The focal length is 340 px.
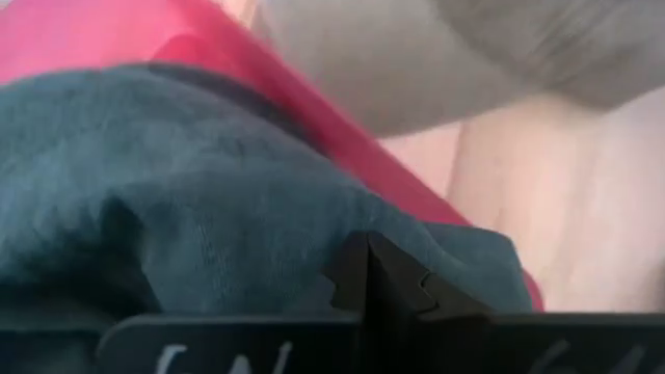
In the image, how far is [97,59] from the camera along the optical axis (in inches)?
8.76

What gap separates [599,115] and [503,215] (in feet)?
0.279

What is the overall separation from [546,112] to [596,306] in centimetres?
11.7

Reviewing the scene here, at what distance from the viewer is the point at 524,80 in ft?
0.682

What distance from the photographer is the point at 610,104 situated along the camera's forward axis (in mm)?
202

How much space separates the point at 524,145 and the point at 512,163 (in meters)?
0.013

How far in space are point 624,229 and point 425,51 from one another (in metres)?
0.158

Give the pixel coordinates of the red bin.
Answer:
[343,135]

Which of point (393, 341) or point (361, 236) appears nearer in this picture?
point (393, 341)

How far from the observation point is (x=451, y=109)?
0.209 metres

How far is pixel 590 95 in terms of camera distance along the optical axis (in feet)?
0.667

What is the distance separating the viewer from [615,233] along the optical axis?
19.4 cm

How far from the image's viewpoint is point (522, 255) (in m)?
0.196

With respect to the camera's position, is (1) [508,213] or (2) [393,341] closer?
(2) [393,341]

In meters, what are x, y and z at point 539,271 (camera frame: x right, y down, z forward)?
(0.119, 0.047, 0.194)

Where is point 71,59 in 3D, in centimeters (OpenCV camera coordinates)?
(-17.8, -8.8, 22.4)

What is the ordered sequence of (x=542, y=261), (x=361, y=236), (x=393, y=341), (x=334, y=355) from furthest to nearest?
(x=542, y=261)
(x=361, y=236)
(x=393, y=341)
(x=334, y=355)

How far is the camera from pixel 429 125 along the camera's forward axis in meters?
0.209
